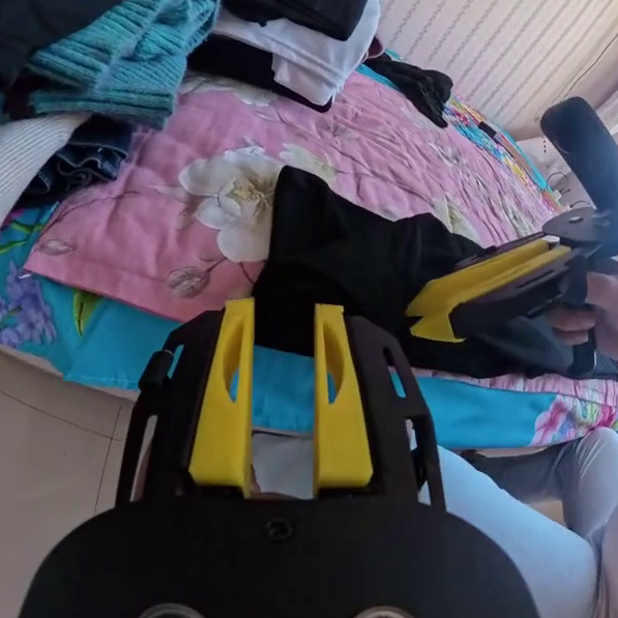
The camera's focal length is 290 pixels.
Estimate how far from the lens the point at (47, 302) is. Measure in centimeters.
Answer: Looks like 17.7 cm.
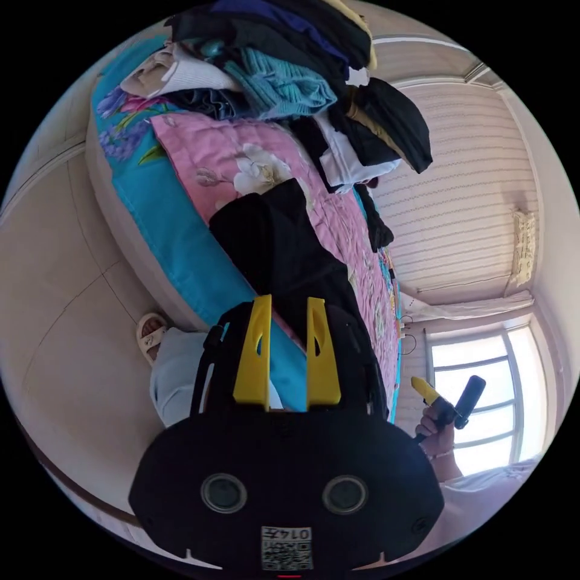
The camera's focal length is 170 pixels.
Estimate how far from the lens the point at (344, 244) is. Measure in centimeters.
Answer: Looks like 44.2 cm.
